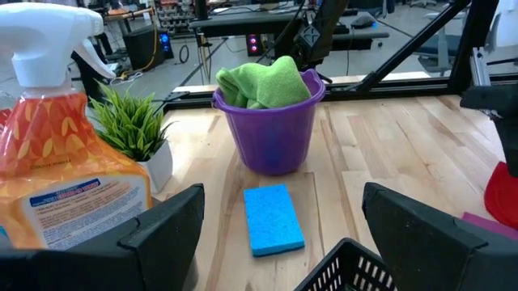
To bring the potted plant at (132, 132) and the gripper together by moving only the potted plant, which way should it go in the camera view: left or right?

right

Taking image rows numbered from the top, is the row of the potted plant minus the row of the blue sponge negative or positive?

negative

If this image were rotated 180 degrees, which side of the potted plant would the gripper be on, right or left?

left

